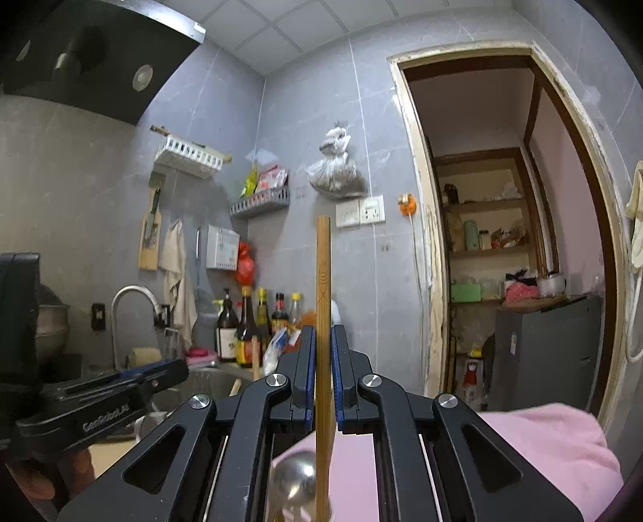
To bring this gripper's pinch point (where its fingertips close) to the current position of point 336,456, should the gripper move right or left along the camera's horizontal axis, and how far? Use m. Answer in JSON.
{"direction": "right", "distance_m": 0.023}

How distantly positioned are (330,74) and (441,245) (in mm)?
952

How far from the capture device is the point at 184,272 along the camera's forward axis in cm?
74.2

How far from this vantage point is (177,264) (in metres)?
0.725

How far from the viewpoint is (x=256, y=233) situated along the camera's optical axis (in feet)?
3.454

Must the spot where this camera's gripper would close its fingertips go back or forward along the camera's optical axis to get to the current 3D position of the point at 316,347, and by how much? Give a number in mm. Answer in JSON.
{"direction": "back", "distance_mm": 21}

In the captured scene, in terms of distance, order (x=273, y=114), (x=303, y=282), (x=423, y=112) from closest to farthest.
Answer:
(x=303, y=282)
(x=273, y=114)
(x=423, y=112)

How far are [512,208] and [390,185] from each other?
1.587 meters

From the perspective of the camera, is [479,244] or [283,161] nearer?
[283,161]

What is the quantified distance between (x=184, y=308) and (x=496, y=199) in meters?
2.120

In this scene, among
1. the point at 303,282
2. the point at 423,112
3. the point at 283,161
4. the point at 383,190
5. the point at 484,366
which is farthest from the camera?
the point at 423,112

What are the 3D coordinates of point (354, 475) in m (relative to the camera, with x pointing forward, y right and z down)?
(0.230, 0.045, 0.263)

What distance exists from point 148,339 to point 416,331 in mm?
851

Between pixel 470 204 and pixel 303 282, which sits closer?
pixel 303 282

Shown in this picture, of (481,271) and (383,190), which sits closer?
(383,190)

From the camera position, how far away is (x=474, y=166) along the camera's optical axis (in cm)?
167.4

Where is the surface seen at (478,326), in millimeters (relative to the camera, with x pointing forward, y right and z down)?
(1610, 1251, 459)

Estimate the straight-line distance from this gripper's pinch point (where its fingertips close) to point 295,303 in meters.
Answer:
0.746

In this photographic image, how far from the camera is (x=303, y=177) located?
936 mm

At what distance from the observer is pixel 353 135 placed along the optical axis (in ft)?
2.727

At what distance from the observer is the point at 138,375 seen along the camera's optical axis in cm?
12.4

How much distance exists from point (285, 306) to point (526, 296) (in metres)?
1.429

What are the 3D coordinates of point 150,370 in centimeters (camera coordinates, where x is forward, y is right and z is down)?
(13.6, -12.1, 7.3)

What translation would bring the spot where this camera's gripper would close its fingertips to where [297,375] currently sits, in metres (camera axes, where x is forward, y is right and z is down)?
(-0.049, -0.009, 0.001)

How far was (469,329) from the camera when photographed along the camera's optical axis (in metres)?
1.649

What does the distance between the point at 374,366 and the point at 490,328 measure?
1424 mm

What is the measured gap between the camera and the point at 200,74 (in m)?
0.809
